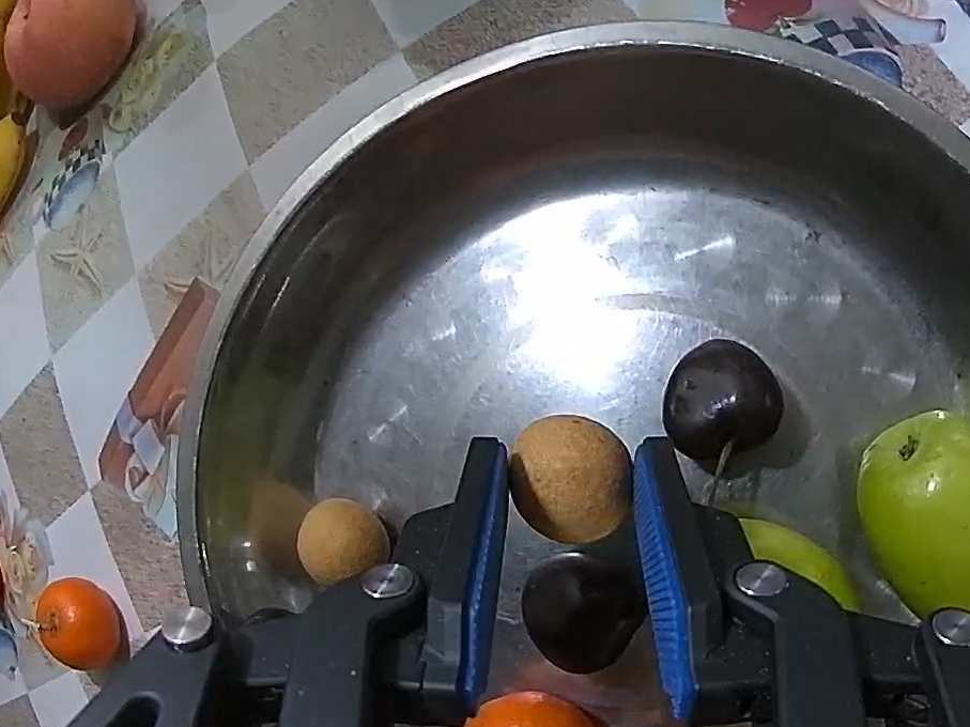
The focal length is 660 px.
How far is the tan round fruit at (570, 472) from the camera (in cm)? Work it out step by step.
Actual size ≈ 2.5 cm
Edges: (570, 415), (570, 542)
Size in the image = 542 - 415 = 127 px
Depth = focal length · actual size / size in the image = 660 · 2.5 / 127 = 13.0 cm
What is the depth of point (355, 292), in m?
0.18
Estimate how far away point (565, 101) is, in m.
0.16
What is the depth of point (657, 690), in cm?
14.4
